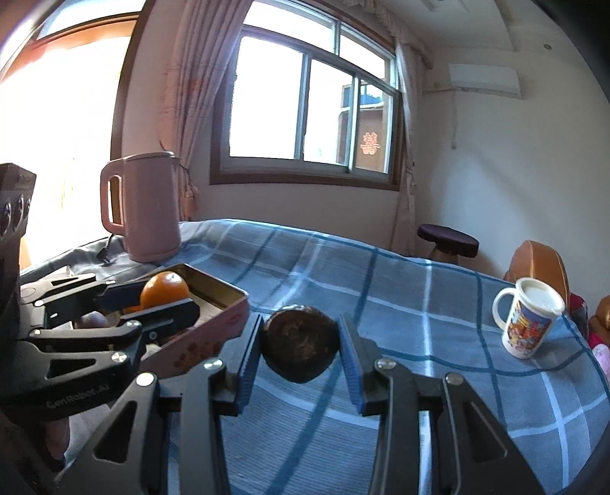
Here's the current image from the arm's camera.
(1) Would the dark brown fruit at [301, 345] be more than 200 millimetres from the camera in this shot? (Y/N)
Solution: N
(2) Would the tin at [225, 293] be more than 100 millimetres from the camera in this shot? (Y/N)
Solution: Y
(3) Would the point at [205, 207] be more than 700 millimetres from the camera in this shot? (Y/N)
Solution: Y
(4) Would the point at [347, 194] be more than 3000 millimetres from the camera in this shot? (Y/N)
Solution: N
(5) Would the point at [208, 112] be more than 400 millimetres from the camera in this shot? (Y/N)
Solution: Y
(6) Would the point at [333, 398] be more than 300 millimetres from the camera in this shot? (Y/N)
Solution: N
